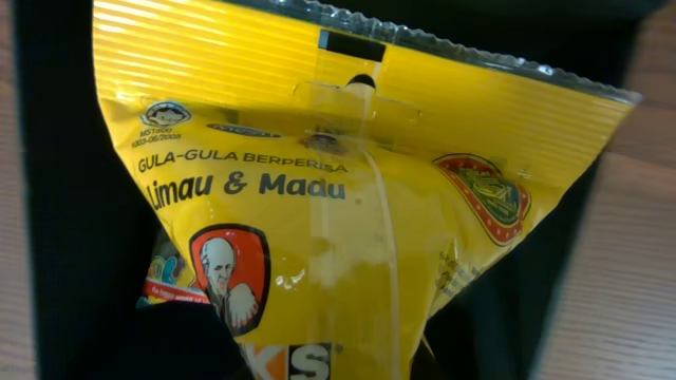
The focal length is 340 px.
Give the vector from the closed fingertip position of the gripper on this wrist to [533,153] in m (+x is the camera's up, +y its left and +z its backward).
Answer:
(0.044, -0.055, 0.000)

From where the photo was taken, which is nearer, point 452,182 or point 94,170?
point 452,182

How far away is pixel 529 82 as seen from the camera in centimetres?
8.8

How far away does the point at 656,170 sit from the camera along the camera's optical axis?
18.4 cm

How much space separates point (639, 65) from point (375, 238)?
193mm

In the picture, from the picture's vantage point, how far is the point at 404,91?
3.53 inches

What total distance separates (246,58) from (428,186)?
0.180 feet

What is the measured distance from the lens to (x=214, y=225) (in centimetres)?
6.9

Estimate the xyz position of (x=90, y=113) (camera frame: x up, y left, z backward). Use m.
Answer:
(0.031, 0.101, -0.137)

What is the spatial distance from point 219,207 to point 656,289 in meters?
0.252

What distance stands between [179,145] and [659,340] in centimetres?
28.1

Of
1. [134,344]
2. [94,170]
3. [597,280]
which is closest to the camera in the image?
[94,170]

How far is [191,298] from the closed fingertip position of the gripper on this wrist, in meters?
0.107

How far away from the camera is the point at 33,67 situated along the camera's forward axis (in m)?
0.115

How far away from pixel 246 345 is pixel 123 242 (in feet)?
0.443

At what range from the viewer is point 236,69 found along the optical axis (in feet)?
0.283

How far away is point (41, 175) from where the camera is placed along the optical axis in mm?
123

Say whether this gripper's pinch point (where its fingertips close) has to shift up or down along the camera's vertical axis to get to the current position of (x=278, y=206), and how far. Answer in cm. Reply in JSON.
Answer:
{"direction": "up", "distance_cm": 3.0}

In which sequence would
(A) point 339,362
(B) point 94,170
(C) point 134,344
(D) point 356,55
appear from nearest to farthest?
(A) point 339,362
(D) point 356,55
(B) point 94,170
(C) point 134,344

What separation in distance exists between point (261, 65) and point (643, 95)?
20.0cm

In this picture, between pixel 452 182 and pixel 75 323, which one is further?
pixel 75 323

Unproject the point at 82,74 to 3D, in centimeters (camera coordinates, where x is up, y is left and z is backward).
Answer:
(4.5, 10.0, -13.2)

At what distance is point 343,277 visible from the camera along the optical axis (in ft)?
0.217

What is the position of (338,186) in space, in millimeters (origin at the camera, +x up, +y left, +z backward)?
(1, 0, -75)

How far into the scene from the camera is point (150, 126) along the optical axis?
85 mm

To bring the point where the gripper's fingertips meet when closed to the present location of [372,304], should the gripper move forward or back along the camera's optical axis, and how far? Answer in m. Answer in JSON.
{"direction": "back", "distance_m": 0.030}

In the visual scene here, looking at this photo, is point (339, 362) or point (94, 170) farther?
point (94, 170)
